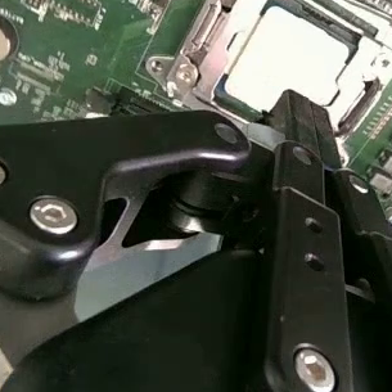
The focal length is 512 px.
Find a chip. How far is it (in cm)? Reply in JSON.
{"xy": [288, 59], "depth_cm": 20.9}
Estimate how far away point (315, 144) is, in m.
0.14
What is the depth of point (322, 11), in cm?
20.1
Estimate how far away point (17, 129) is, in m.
0.08
